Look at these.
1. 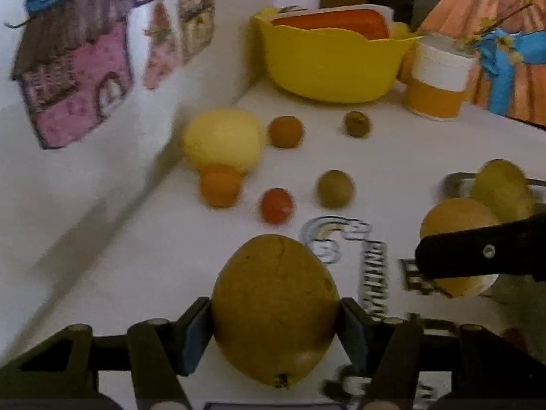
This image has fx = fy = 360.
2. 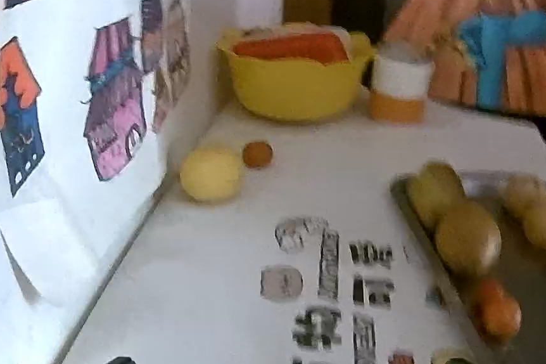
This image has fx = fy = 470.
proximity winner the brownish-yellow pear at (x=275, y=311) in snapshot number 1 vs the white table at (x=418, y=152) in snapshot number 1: the brownish-yellow pear
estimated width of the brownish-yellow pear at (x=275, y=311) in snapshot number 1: 53 millimetres
